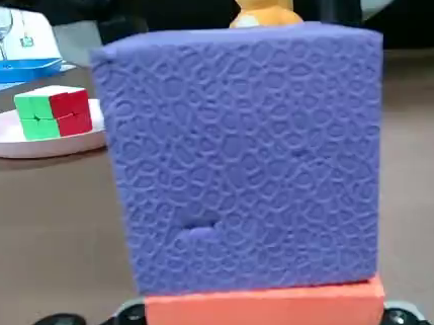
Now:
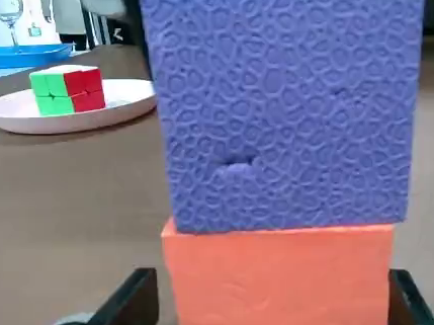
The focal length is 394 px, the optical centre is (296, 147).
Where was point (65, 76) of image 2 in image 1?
[50, 99]
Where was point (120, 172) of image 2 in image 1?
[104, 202]
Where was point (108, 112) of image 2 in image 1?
[94, 136]
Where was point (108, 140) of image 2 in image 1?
[94, 165]
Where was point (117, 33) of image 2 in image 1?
hidden
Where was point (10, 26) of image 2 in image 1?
out of view
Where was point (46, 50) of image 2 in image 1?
[35, 64]
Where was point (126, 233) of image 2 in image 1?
[107, 272]
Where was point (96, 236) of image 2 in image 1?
[75, 275]
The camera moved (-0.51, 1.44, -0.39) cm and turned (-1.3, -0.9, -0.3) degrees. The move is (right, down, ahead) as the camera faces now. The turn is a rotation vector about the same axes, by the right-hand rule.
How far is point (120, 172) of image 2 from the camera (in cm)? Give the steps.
Match in image 1: (104, 202)
Lens distortion: small
Without the rotation = (104, 202) rotated by (1.3, 0.9, 0.3) degrees = (112, 192)
Disparity in y = 192 - 172 = 20 px
Pixels from centre = 192 - 147 = 45 px
Depth = (focal length * move down - pixels from centre * move ahead) / disparity = (394 * 1.44 - 45 * (-0.39)) / 20 = (567.36 - (-17.55)) / 20 = 584.91 / 20 = 29.2 cm
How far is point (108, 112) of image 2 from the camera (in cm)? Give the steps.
Match in image 1: (94, 136)
Lens distortion: small
Without the rotation = (94, 136) rotated by (1.3, 0.9, 0.3) degrees = (102, 126)
Disparity in y = 126 - 112 = 14 px
Pixels from centre = 126 - 147 = -21 px
Depth = (focal length * move down - pixels from centre * move ahead) / disparity = (394 * 1.44 - (-21) * (-0.39)) / 14 = (567.36 - 8.19) / 14 = 559.17 / 14 = 39.9 cm
